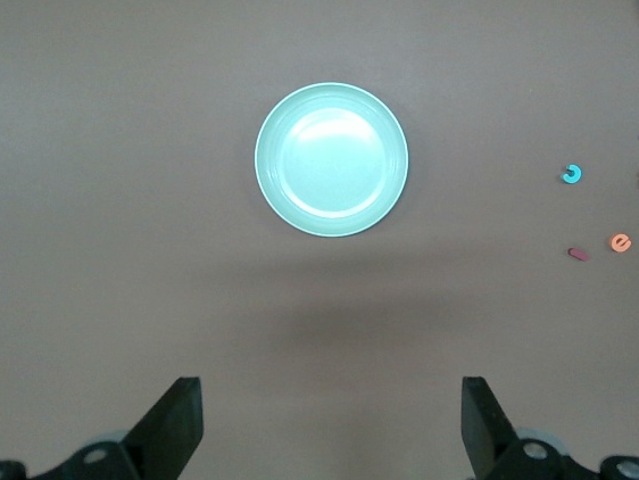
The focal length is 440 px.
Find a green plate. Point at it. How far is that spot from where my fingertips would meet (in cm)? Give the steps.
Where the fingertips would meet: at (332, 386), depth ≈ 16.4 cm
Green plate: at (333, 159), depth ≈ 58.7 cm
Ahead = object depth - fingertip depth = 58.7 - 16.4 = 42.3 cm
Right of the fingertips ≈ -2.5 cm
Down from the fingertips ≈ -14.2 cm
Distance = √(ahead² + right² + down²) = √(42.3² + (-2.5)² + (-14.2)²) = 44.7 cm
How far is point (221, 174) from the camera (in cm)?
59.5
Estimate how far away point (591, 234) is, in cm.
61.0
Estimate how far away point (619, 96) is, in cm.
58.4
